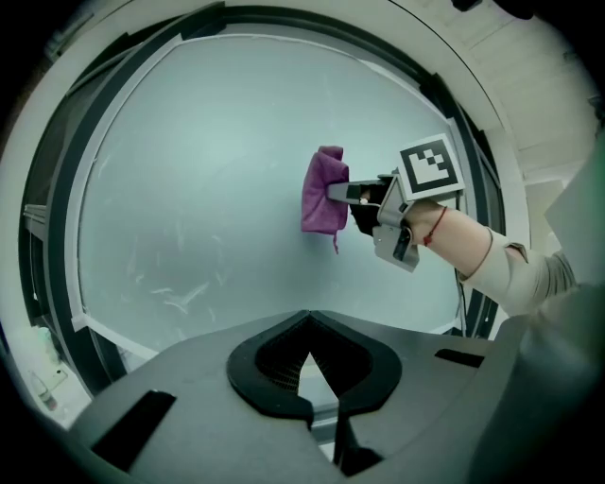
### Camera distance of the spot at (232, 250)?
Depth: 0.264m.

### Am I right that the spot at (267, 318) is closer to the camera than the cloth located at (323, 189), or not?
Nope.

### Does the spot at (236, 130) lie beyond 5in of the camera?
Yep.

